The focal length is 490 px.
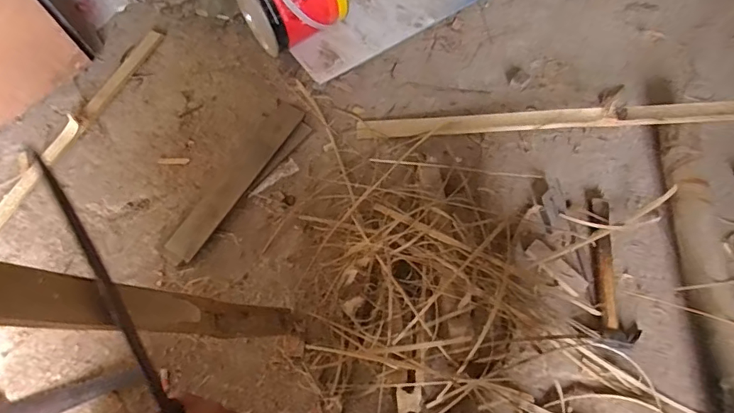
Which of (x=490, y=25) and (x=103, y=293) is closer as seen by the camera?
(x=103, y=293)

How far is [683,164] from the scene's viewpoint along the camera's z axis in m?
0.794

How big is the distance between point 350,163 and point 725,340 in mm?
619

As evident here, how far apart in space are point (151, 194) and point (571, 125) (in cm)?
74.0

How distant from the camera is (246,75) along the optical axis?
3.108 ft

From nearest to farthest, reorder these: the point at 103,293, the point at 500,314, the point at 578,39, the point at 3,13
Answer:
the point at 103,293
the point at 500,314
the point at 3,13
the point at 578,39

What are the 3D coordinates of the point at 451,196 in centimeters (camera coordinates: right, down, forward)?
(12.9, -1.6, 73.9)

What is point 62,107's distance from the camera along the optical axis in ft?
3.040

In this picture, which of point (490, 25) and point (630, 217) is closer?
point (630, 217)

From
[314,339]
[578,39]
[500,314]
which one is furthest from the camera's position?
[578,39]

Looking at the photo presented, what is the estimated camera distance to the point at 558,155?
86.3 centimetres

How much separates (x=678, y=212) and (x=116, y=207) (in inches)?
36.39

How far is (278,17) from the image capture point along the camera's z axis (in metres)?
0.837

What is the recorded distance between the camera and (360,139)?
0.870m

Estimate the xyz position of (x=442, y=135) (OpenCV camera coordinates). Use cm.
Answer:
(13.5, -12.8, 86.9)

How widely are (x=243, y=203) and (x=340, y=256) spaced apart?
0.648ft

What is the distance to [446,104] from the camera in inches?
35.80

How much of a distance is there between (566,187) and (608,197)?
7.0cm

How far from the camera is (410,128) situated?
87.8 cm

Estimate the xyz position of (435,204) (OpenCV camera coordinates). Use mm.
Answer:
(103, -3, 733)

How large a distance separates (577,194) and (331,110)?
1.499ft

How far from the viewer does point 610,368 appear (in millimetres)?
709

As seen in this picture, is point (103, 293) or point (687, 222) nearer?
point (103, 293)
